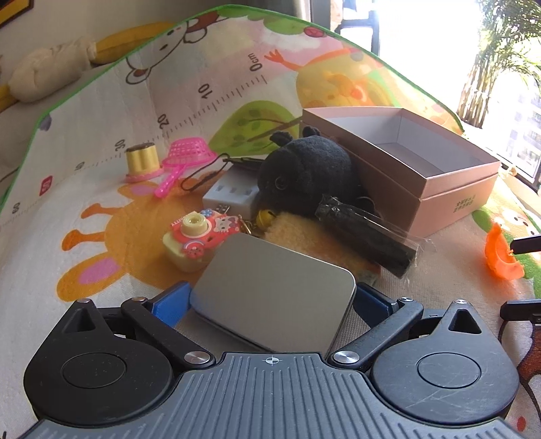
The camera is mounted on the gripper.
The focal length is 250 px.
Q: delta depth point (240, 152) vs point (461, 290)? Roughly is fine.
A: About 21 cm
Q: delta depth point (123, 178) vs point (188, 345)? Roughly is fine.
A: About 25 cm
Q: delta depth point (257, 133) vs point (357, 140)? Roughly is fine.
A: About 19 cm
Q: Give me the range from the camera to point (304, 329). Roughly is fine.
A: About 12 cm
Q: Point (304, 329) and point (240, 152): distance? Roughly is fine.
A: About 30 cm
